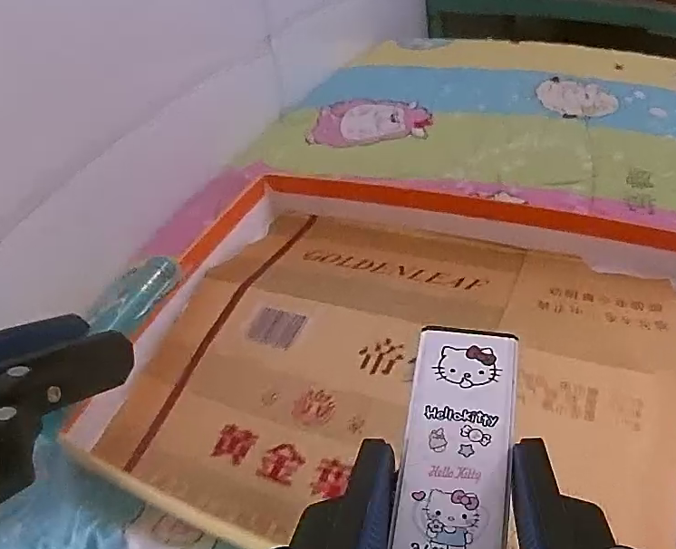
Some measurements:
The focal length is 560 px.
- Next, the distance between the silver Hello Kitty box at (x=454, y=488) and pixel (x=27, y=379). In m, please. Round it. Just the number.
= 0.11
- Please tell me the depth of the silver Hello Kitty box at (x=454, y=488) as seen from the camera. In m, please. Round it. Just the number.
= 0.11
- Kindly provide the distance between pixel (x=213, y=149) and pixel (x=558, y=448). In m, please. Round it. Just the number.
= 0.39
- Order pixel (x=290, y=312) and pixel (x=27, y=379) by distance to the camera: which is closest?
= pixel (x=27, y=379)
